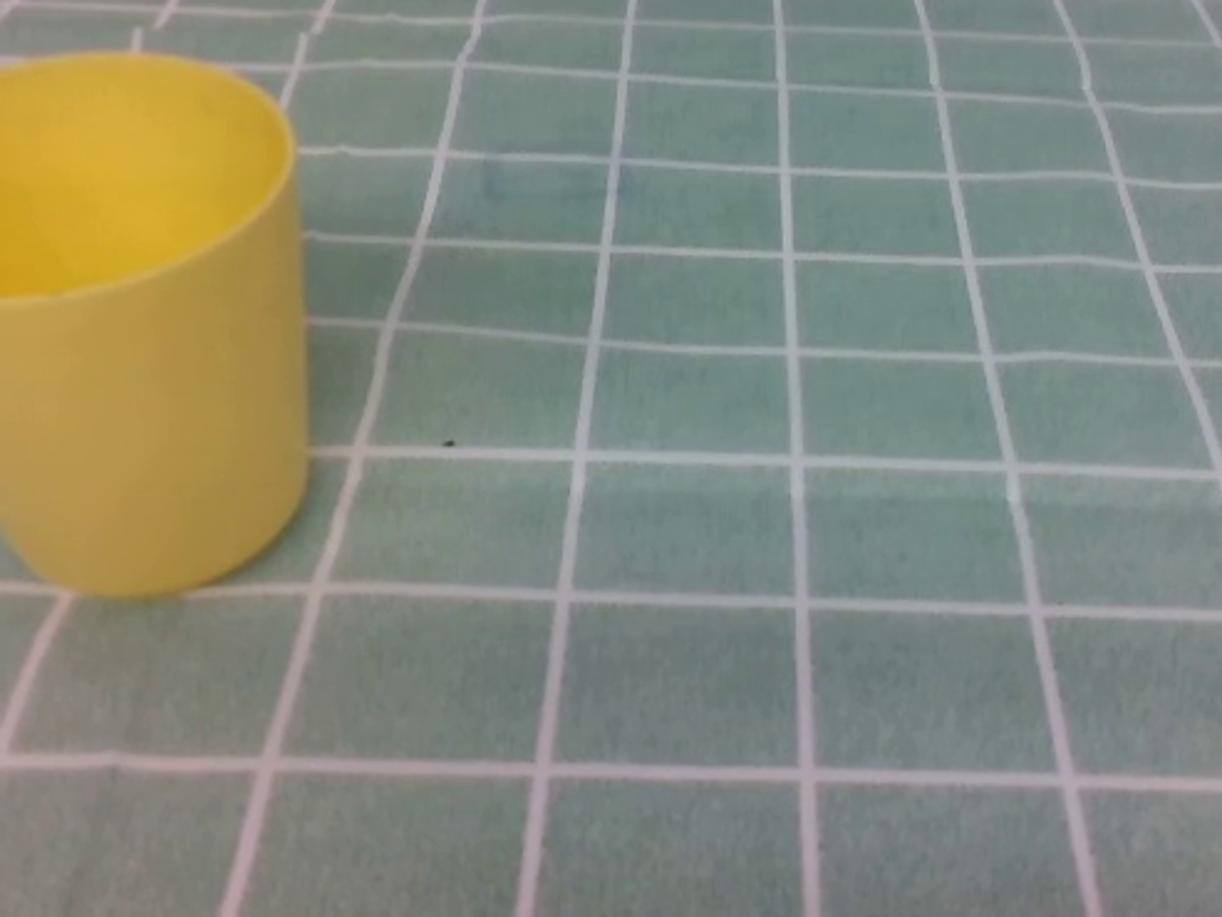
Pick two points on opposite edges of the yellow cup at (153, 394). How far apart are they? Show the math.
True size ~ 10.4 cm
Opposite edges: (153, 58), (153, 593)
Size in pixels = 593 - 58 = 535 px
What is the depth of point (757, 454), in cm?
34.3
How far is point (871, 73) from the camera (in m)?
0.482
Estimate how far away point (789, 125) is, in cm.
45.4
